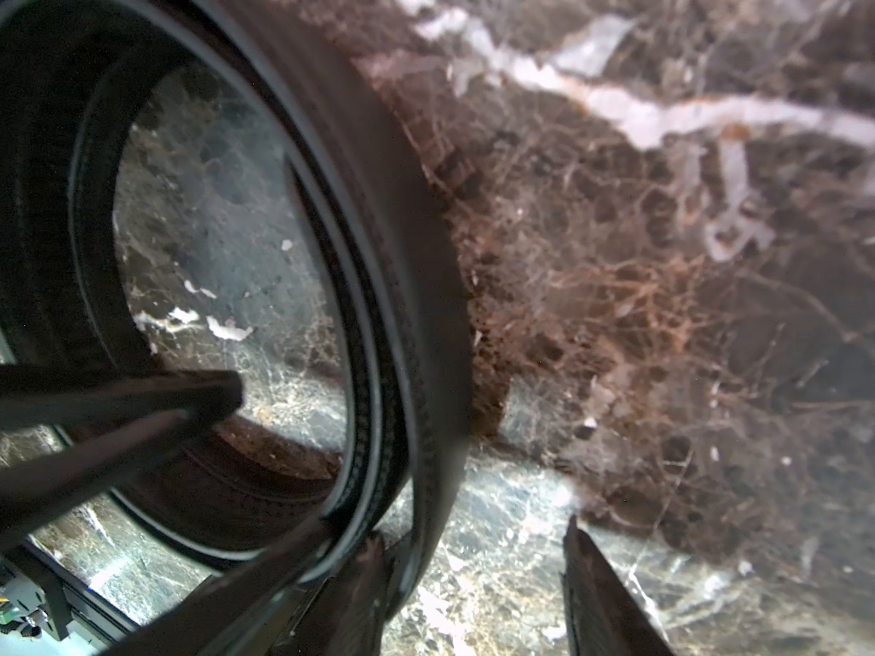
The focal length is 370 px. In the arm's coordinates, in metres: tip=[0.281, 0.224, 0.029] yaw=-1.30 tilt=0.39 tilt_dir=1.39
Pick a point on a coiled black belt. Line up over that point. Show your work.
Coiled black belt: pixel (59, 64)
Where the gripper would land: (495, 497)
Gap right in the image: about -0.119 m
Gap up in the image: about 0.112 m
Image right, in the arm's axes = (cos(yaw), sin(yaw)) = (cos(-1.30), sin(-1.30)) = (0.267, -0.964)
Image up, in the arm's axes = (-sin(yaw), cos(yaw)) = (0.964, 0.267)
Move = gap right * image right + gap up * image up = -0.119 * (0.267, -0.964) + 0.112 * (0.964, 0.267) = (0.076, 0.145) m
New position = tip + move = (0.281, 0.224) + (0.076, 0.145) = (0.357, 0.369) m
Length of the move = sqrt(0.076^2 + 0.145^2) = 0.164 m
Lined up to begin with (within 0.02 m)? 0.164 >= 0.02, so no
